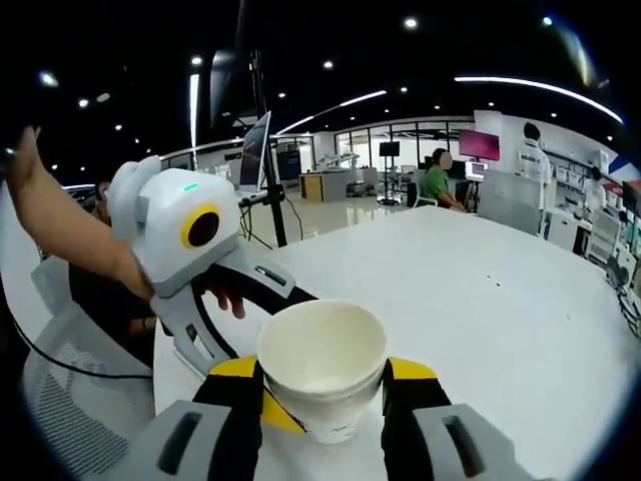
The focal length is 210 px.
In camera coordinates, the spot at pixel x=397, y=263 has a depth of 0.455 meters.
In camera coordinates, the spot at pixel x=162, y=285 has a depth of 0.104 meters.
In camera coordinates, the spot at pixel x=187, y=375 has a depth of 0.208 meters.
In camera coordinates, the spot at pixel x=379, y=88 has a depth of 3.045 meters.
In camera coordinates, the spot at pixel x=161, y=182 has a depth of 0.095 meters.
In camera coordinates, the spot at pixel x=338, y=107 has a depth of 4.070 meters.
